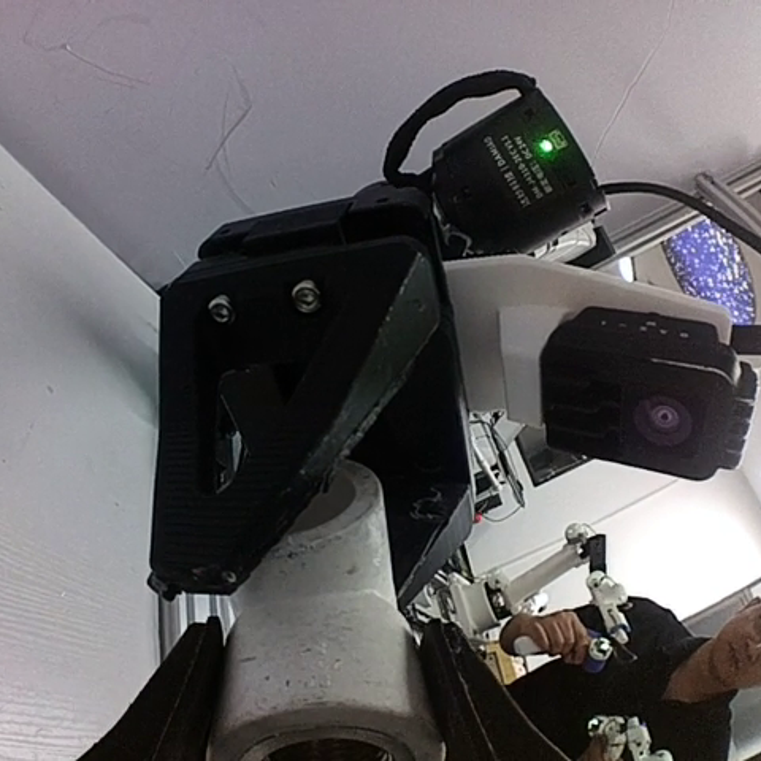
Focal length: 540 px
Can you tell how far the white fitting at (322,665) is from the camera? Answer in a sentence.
I'd estimate 7.1cm.

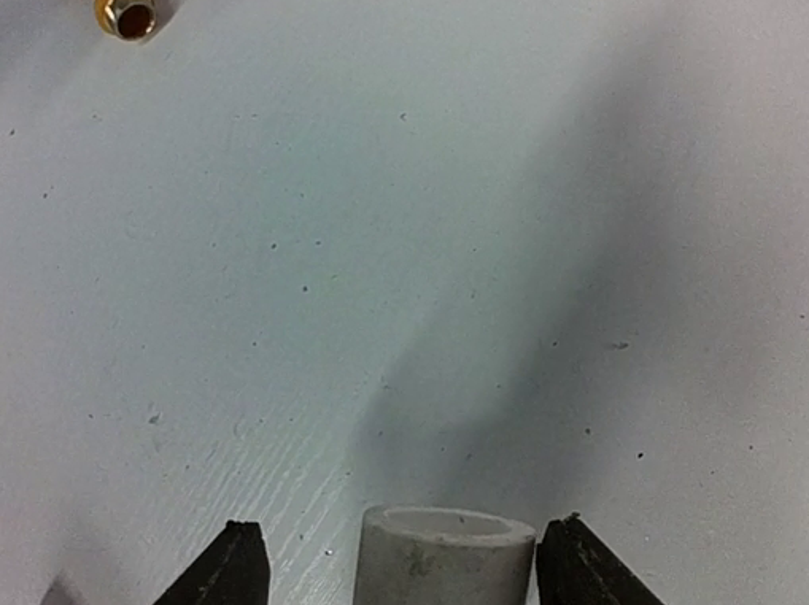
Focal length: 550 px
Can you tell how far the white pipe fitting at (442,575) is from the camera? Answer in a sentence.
I'd estimate 6.6cm.

